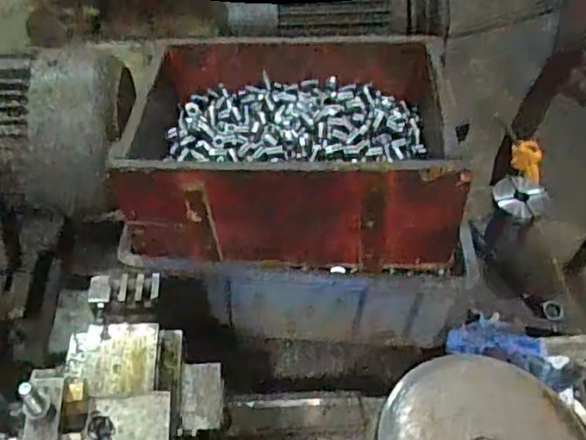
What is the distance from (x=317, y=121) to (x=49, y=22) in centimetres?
82.5

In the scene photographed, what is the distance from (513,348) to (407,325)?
121mm

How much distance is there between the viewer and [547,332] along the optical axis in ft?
2.541

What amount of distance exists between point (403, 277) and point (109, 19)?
3.479ft

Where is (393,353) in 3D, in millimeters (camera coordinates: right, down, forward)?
(126, 167, 759)

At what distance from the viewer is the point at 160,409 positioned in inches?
19.25

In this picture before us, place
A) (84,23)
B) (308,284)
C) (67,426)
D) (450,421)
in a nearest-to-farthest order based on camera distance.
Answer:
(67,426), (450,421), (308,284), (84,23)

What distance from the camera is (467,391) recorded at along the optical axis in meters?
0.569

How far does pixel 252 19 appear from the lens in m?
0.890

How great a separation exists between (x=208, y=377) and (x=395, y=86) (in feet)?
1.370

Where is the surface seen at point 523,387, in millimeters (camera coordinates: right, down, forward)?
(216, 157, 574)

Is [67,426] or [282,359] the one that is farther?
[282,359]

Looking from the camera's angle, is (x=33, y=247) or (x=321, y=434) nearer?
(x=321, y=434)

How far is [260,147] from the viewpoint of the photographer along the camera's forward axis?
0.673 metres

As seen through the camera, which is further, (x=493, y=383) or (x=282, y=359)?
(x=282, y=359)

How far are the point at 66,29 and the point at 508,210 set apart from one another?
3.136ft

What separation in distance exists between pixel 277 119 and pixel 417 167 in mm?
210

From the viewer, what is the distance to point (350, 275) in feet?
2.256

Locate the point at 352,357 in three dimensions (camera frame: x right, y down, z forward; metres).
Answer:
(0.075, 0.172, 0.756)

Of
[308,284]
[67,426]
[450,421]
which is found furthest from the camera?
[308,284]

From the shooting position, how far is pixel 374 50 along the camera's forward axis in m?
0.751

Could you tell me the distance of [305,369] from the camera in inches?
29.74

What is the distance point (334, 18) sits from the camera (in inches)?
35.38
